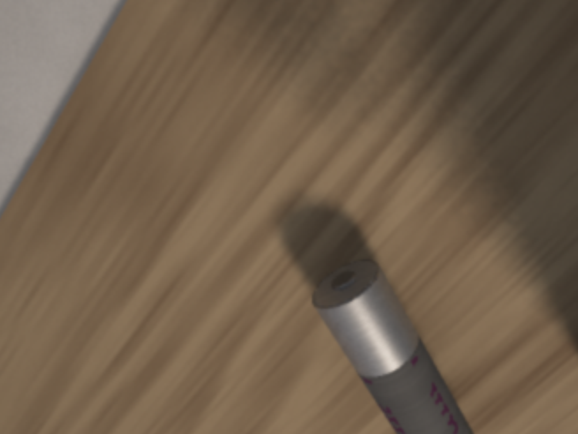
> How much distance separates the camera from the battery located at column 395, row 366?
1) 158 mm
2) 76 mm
1
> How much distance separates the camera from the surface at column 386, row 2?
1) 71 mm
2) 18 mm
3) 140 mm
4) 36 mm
3
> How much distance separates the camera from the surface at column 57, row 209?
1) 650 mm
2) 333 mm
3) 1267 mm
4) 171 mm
4
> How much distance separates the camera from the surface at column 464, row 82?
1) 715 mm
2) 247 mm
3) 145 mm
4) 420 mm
3
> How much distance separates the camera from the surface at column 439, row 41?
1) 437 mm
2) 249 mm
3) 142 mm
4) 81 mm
3
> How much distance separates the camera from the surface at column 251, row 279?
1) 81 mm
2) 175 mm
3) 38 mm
2
